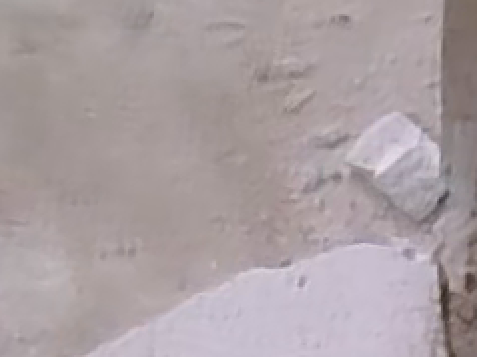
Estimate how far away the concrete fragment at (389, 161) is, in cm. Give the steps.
Opposite edges: (361, 132), (439, 206)
True span ~ 6.7 cm
Apparent span = sqrt((439 - 361)**2 + (206 - 132)**2) = 108 px
Focal length ~ 1170 px
Distance from the camera = focal length * true span / apparent span = 1170 * 6.7 / 108 = 72.6 cm
